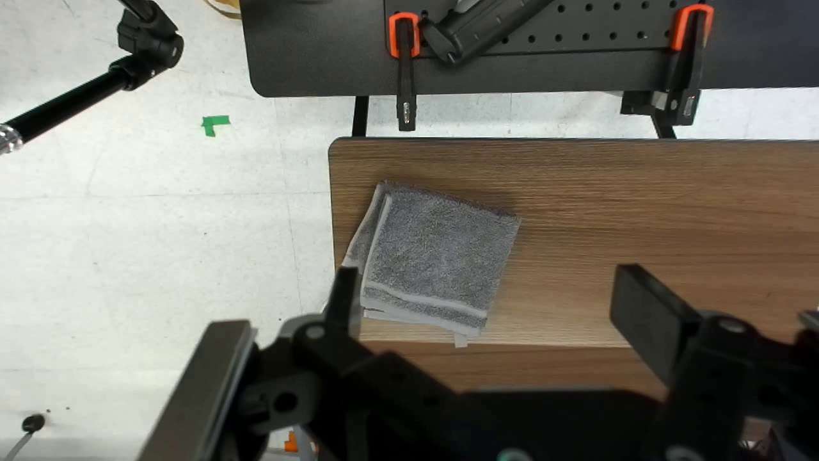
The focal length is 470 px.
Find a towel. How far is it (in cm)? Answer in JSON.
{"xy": [430, 245], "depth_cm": 55.2}
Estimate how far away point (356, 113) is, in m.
1.040
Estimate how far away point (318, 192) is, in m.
1.342
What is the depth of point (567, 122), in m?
1.212
